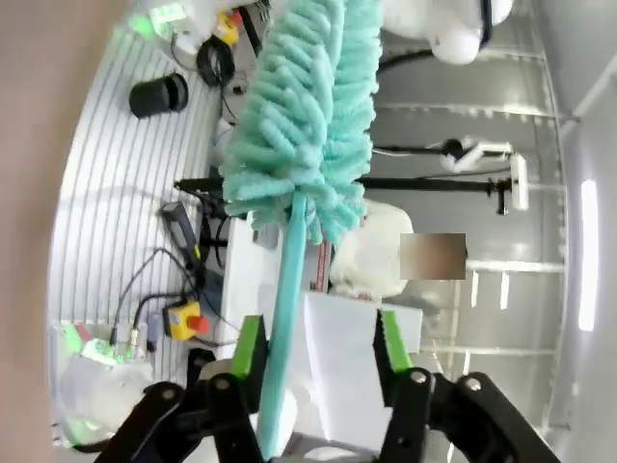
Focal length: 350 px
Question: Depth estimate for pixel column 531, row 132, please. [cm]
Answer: That's 230.7 cm.

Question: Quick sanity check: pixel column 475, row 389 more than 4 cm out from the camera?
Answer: Yes.

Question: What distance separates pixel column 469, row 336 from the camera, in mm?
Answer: I'd say 2144 mm.

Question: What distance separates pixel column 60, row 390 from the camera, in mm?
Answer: I'd say 399 mm.

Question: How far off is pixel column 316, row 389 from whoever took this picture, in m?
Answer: Around 0.764 m.

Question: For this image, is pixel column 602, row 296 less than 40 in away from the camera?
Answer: No.

